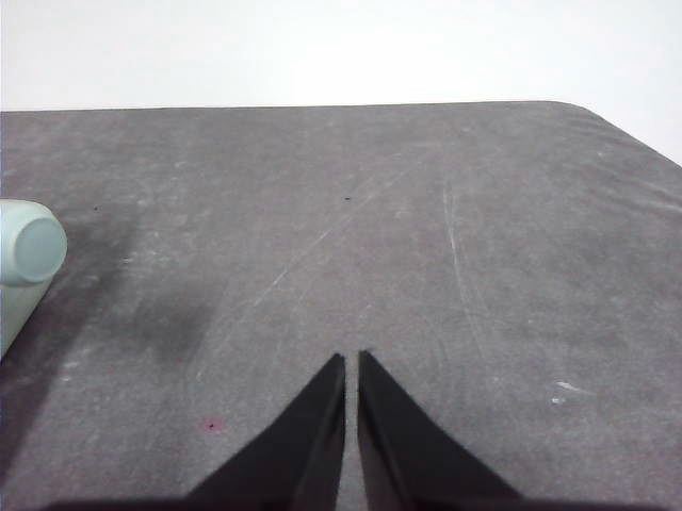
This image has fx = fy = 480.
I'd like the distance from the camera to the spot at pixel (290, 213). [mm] About 425 millimeters.
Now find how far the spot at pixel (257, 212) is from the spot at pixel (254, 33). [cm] My estimate is 32.5 centimeters.
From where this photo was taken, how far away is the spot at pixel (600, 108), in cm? 71.7 centimeters or so.
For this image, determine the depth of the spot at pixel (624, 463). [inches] The spot at pixel (624, 463) sits about 9.1 inches away.
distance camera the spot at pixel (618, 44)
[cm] Depth: 67.1 centimeters.
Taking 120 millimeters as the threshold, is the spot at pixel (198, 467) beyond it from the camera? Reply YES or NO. YES
